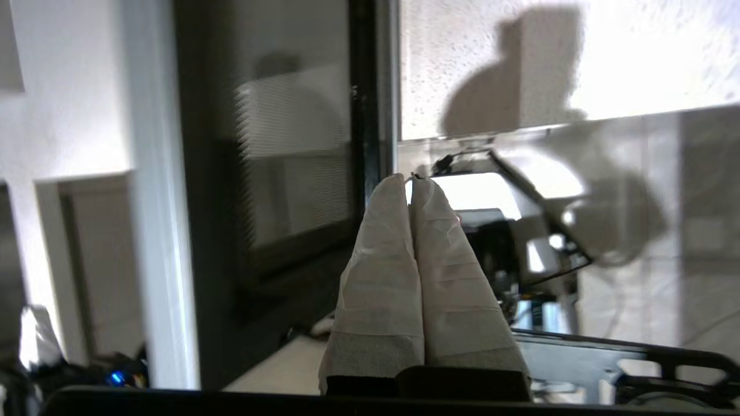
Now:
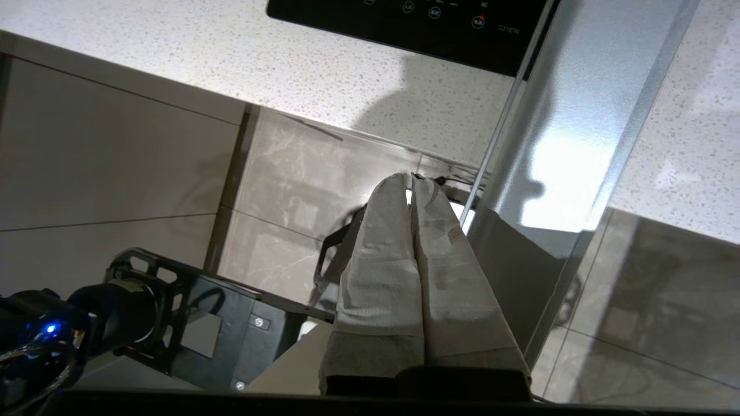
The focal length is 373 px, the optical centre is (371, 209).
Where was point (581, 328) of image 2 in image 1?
[659, 253]
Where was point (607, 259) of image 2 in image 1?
[660, 170]
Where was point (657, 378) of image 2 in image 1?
out of view
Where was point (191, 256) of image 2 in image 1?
hidden
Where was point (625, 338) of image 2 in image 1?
[718, 249]
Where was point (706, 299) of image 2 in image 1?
out of view
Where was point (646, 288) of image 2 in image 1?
[719, 185]
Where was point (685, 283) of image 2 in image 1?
out of view
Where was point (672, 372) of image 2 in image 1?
out of view
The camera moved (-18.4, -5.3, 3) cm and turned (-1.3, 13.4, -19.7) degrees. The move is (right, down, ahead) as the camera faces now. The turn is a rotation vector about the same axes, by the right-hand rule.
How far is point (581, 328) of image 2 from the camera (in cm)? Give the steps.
Match in image 1: (659, 253)
Lens distortion: small
Corrected for the turn = (659, 253) rotated by (1.3, -13.4, 19.7) degrees = (515, 308)
Disparity in x = 515 - 581 = -66 px
Pixels from centre = 515 - 371 = 144 px
Depth = (focal length × move right - pixels from centre × move ahead) / disparity = (373 × (-18.4) - 144 × 3) / (-66) = (-6863.2 - 432) / (-66) = -7295.2 / (-66) = 110.5 cm
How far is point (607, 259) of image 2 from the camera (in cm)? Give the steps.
Match in image 1: (660, 170)
Lens distortion: small
Corrected for the turn = (660, 170) rotated by (1.3, -13.4, 19.7) degrees = (539, 240)
Disparity in x = 539 - 607 = -68 px
Pixels from centre = 539 - 371 = 168 px
Depth = (focal length × move right - pixels from centre × move ahead) / disparity = (373 × (-18.4) - 168 × 3) / (-68) = (-6863.2 - 504) / (-68) = -7367.2 / (-68) = 108.3 cm
